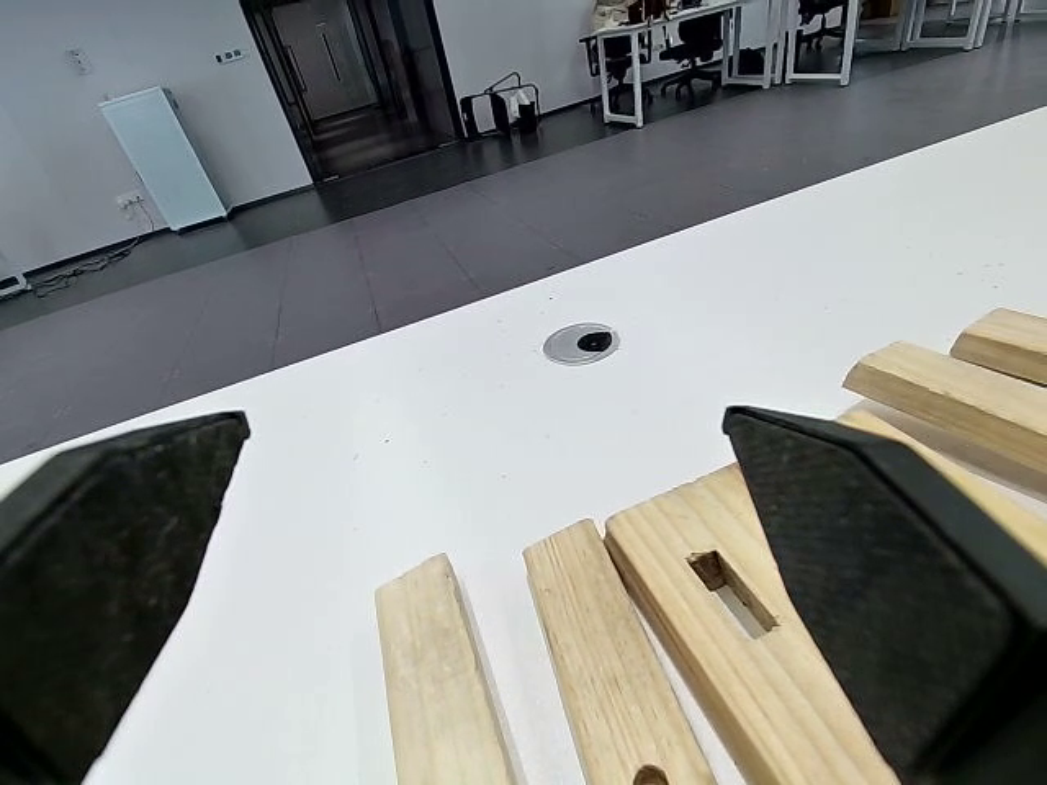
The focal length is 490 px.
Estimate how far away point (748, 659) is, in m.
0.171
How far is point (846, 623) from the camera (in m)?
0.066
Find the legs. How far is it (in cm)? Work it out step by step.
Location: (440, 672)
Opposite edges: (386, 694), (484, 668)
Span in the image = √((484 − 386)² + (694 − 668)²) = 101 px
Physical span ≈ 4.2 cm
Distance = focal length × physical span / span in the image = 490 × 4.2 / 101 = 20.4 cm
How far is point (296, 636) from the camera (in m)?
0.247
